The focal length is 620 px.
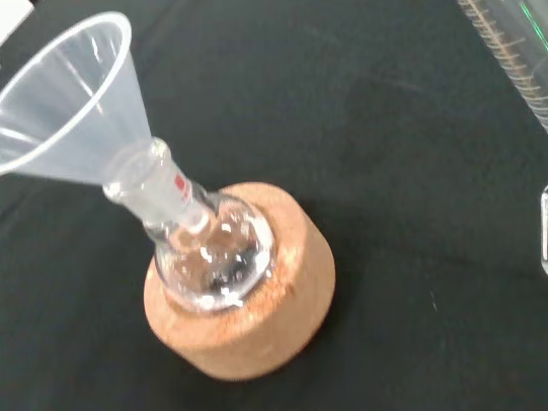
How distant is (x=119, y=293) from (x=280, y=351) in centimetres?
11.7

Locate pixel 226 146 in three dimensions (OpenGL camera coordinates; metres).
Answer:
(-0.027, 0.034, -0.356)

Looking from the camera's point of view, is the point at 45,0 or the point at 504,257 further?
the point at 45,0

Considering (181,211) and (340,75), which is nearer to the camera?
(181,211)

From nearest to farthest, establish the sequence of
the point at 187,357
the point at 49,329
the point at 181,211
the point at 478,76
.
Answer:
the point at 181,211, the point at 187,357, the point at 478,76, the point at 49,329

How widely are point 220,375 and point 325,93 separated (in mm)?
165

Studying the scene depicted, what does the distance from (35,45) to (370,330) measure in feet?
1.60

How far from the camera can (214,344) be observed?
9.14 inches

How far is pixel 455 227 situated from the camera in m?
0.25

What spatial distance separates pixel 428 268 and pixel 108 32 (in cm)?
14.5

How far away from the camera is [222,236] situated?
0.771 feet

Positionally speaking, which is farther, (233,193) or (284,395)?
(233,193)

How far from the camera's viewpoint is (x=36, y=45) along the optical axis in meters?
0.59

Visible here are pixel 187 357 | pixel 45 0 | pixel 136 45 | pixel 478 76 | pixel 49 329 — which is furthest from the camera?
pixel 45 0

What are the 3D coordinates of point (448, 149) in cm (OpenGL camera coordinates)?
(7.8, 2.5, -27.5)

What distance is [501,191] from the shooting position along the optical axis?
0.25m

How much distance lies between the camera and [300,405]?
23.4cm

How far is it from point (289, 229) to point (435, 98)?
0.352ft

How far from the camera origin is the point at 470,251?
0.782ft

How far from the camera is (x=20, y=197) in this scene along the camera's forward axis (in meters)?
0.43

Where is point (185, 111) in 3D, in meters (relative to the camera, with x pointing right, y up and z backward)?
(-0.057, 0.061, -0.399)

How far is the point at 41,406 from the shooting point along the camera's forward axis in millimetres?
300

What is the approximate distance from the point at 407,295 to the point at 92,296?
0.17 meters
